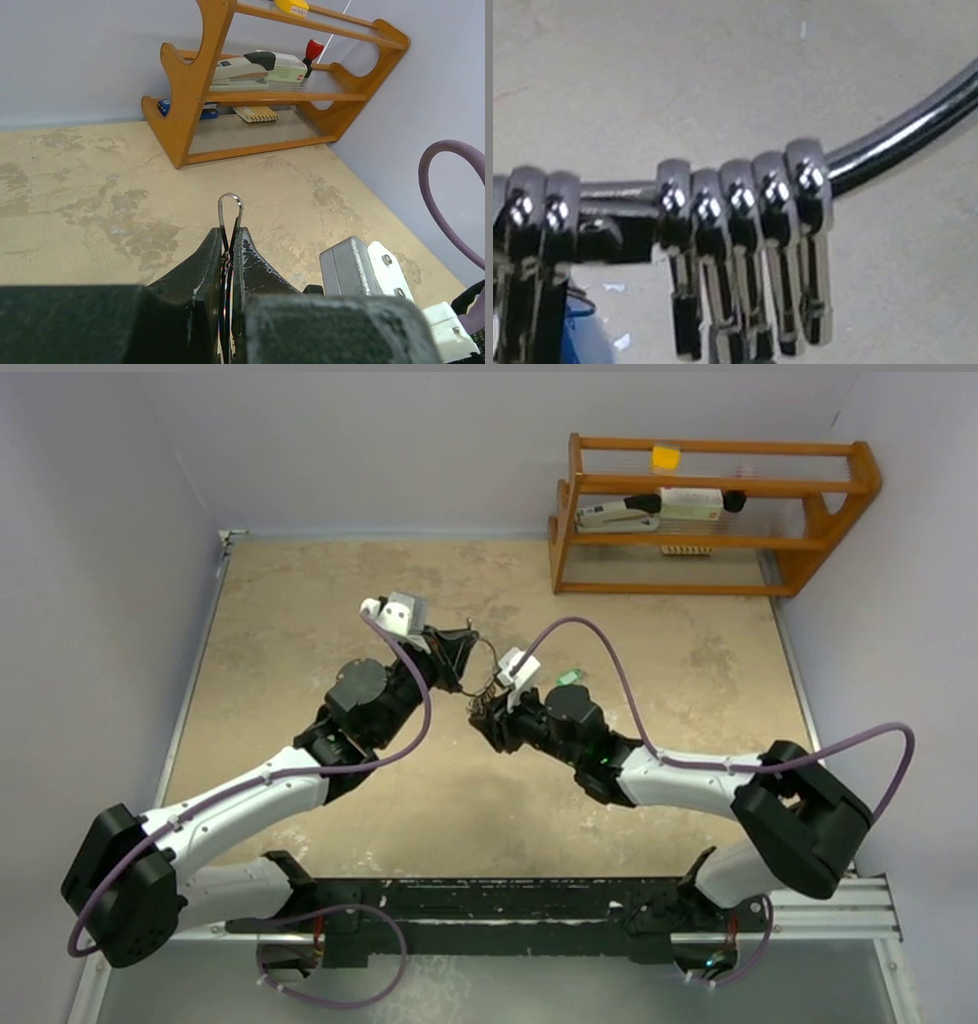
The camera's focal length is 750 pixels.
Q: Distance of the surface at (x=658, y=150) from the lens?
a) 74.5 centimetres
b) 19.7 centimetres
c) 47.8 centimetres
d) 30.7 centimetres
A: d)
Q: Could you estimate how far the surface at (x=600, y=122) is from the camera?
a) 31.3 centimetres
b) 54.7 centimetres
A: a)
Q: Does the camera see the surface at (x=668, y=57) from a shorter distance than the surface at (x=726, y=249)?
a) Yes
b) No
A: b)
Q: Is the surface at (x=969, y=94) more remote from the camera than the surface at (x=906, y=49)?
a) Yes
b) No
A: b)
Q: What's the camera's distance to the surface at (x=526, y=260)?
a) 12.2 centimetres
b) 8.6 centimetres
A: b)
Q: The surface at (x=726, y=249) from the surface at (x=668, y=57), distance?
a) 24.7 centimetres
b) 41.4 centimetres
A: a)
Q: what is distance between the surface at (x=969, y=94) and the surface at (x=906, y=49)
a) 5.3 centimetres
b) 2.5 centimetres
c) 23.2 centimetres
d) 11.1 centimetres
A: c)
